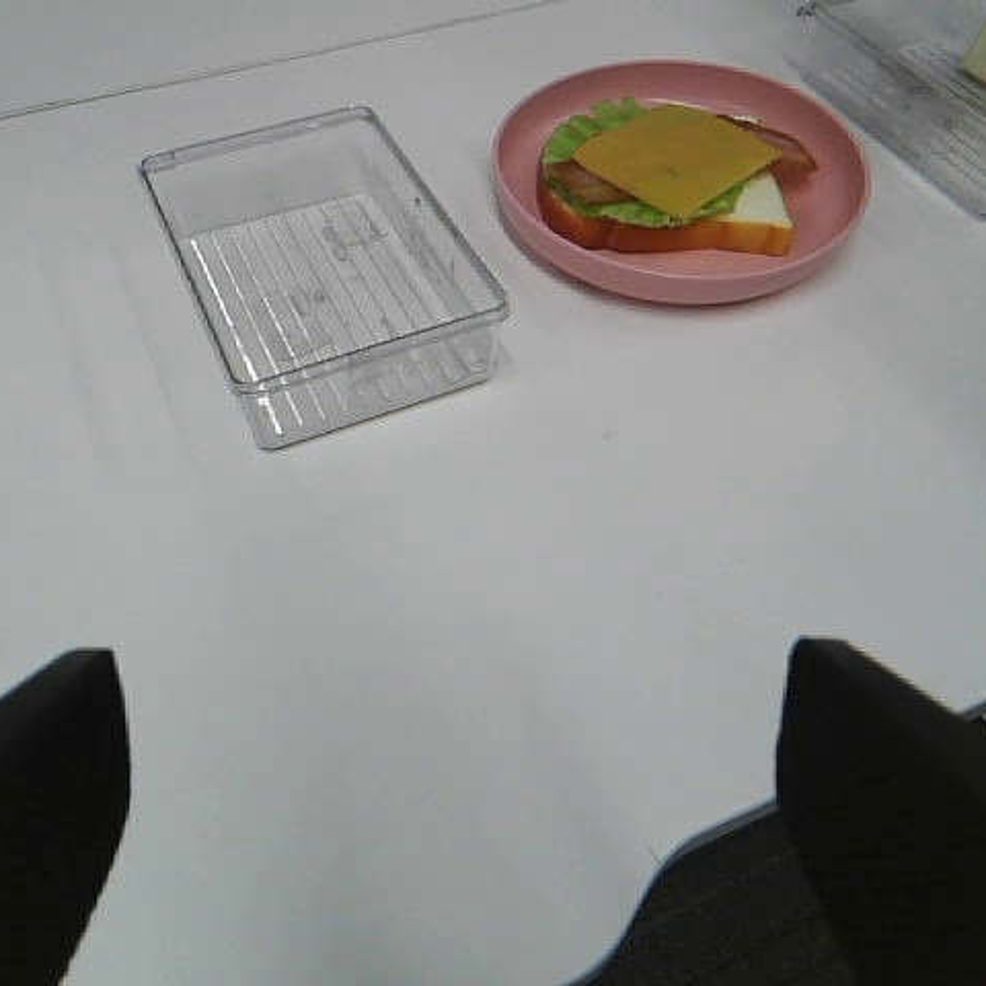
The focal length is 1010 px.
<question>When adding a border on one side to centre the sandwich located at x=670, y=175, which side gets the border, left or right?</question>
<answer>right</answer>
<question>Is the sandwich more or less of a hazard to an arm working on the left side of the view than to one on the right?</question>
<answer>less</answer>
